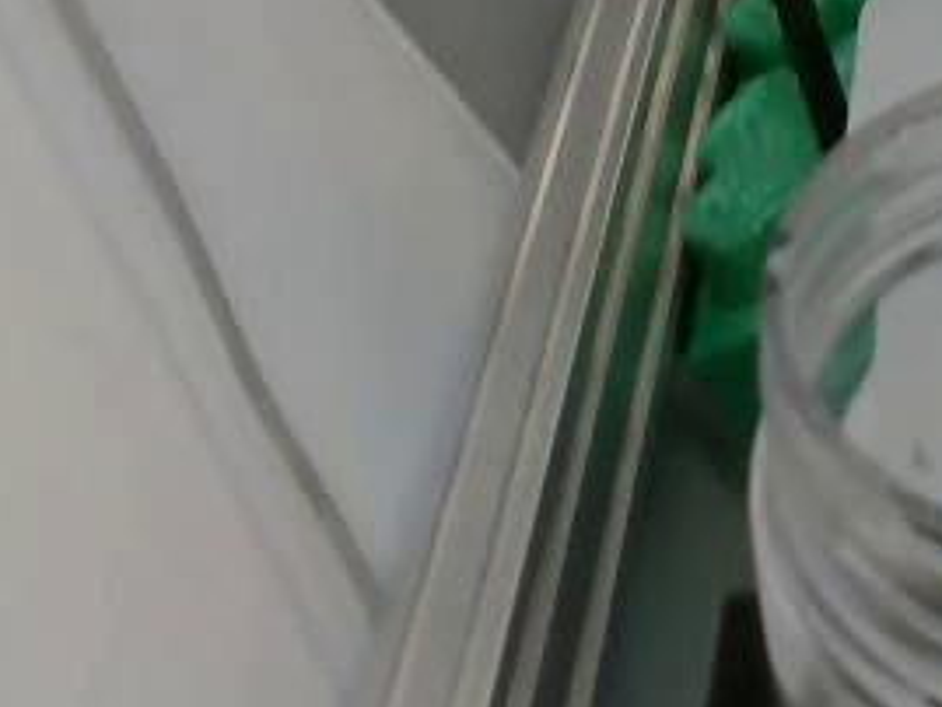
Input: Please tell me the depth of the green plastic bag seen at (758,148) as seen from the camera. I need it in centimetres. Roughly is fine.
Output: 90 centimetres.
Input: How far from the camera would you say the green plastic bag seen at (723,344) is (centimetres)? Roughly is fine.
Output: 89 centimetres.
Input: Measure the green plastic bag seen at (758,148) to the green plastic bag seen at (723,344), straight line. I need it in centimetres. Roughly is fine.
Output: 9 centimetres.
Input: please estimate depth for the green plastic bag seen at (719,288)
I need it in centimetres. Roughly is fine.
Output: 90 centimetres.
